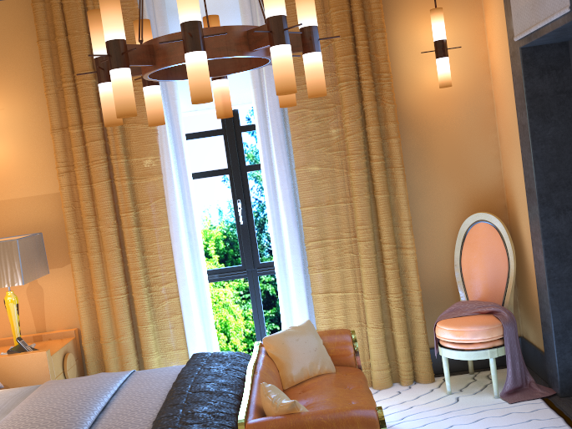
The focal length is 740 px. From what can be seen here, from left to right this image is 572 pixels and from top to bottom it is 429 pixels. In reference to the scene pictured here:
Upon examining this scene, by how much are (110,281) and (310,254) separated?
55.8 inches

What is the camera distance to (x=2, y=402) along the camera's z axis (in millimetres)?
4233

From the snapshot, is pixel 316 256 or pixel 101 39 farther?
pixel 316 256

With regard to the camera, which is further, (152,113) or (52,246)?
(52,246)

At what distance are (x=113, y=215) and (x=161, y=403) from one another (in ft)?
6.07

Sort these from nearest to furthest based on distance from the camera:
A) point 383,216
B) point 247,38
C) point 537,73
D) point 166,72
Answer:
point 247,38 < point 166,72 < point 537,73 < point 383,216

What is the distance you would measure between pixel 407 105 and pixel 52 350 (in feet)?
9.83

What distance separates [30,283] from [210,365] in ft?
6.41

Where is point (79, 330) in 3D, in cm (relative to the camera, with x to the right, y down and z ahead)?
(-152, 86, 543)

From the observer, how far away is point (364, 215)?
512 centimetres

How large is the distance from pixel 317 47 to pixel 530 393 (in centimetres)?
270

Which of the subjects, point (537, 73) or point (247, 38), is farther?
point (537, 73)

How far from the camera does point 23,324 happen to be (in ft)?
17.8

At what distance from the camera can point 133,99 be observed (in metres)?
3.08

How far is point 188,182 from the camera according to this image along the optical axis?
17.2ft

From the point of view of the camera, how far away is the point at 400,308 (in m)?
5.16

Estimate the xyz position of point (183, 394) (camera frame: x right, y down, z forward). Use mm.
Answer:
(-505, 885, 3630)

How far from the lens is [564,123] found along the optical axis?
4.49 meters

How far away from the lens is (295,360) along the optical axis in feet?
14.0

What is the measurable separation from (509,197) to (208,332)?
2350 mm

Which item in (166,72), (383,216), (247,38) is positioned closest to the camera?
(247,38)

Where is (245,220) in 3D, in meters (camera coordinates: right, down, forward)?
(-0.30, 0.05, 5.59)

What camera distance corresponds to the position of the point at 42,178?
5.36m
